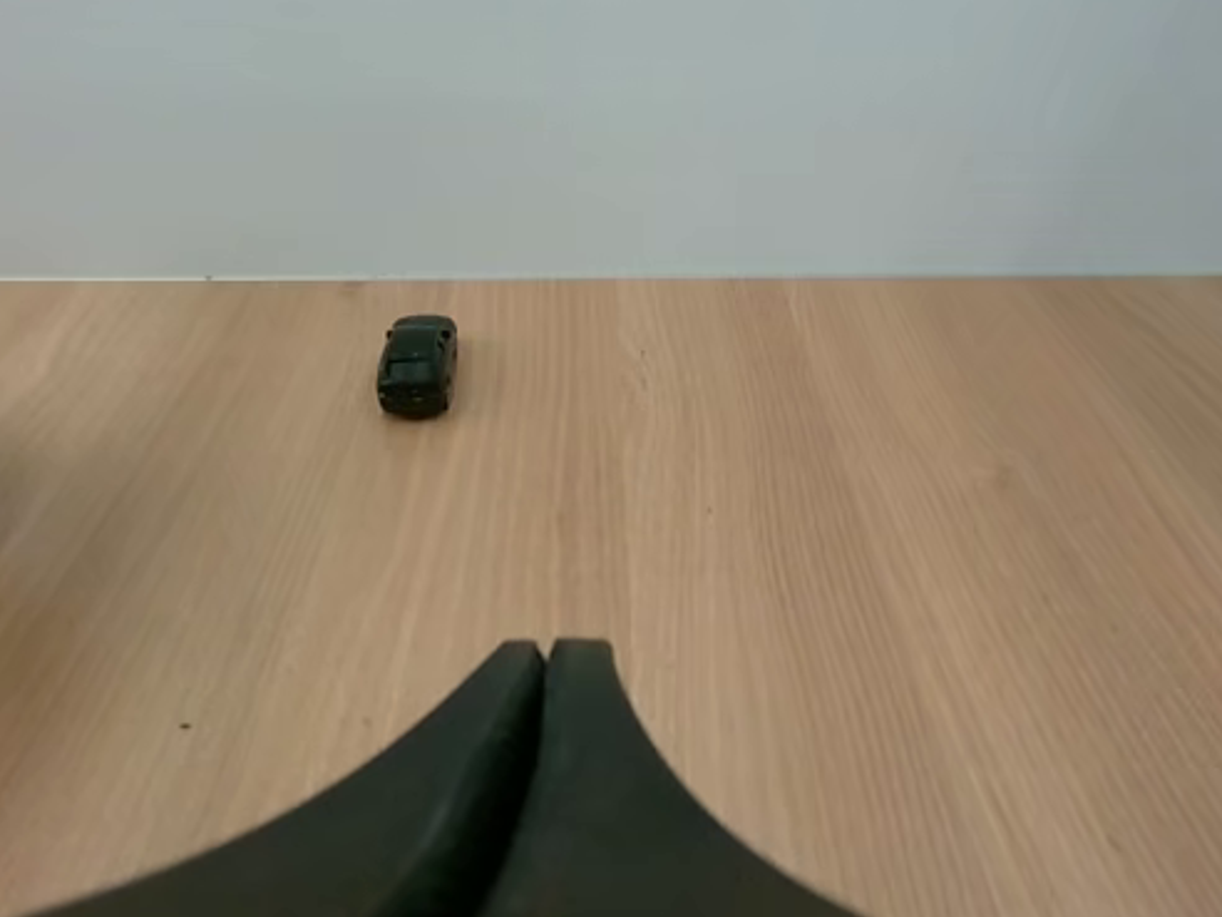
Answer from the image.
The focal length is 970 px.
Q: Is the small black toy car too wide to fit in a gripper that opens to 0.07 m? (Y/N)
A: N
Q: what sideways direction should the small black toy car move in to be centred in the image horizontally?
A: Right
